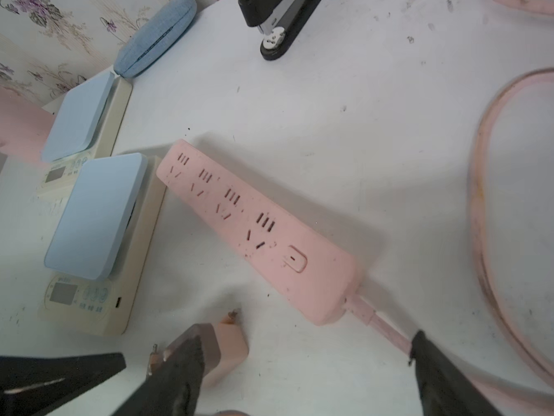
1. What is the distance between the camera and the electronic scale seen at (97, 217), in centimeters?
Approximately 31.4 centimeters.
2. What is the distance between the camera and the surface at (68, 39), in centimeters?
Approximately 53.3 centimeters.
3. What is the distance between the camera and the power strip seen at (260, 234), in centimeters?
Approximately 20.3 centimeters.
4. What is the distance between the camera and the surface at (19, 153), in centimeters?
Approximately 49.5 centimeters.
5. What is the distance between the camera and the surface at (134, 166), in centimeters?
Approximately 30.9 centimeters.
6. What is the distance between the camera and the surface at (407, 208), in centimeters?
Approximately 18.2 centimeters.
